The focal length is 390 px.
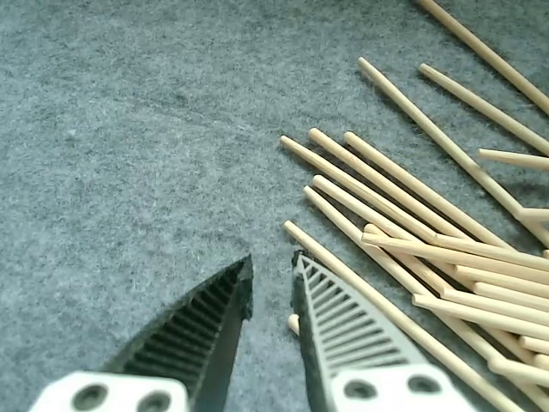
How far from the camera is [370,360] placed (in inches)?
3.32

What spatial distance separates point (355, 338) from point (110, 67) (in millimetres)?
204

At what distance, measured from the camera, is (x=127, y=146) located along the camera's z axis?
0.650 ft

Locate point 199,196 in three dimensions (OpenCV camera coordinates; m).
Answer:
(-0.036, -0.004, 0.183)

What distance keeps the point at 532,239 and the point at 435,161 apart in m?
0.052

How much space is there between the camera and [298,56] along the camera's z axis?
216mm

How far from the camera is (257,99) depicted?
0.205 meters

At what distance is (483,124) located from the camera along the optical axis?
0.626ft

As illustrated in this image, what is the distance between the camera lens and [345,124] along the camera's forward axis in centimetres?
19.6

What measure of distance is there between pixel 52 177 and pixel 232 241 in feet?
0.321

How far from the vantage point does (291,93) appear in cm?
20.6

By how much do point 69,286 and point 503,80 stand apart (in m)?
0.233

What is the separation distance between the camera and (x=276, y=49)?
0.719 feet

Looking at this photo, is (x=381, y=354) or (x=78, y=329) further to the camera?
(x=78, y=329)

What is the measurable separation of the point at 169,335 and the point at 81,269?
0.320 ft

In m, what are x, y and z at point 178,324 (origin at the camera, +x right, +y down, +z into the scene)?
(-0.024, 0.030, 0.099)

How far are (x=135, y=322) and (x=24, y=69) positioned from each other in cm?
16.7

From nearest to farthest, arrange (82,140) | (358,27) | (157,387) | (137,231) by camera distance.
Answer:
(157,387) < (137,231) < (82,140) < (358,27)

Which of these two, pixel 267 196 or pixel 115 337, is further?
pixel 267 196

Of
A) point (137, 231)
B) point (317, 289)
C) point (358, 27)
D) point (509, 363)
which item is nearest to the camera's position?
point (317, 289)

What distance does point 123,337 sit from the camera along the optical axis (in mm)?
158

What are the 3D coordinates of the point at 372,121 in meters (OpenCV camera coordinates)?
(0.049, -0.042, 0.196)

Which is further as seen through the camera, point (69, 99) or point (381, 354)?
point (69, 99)
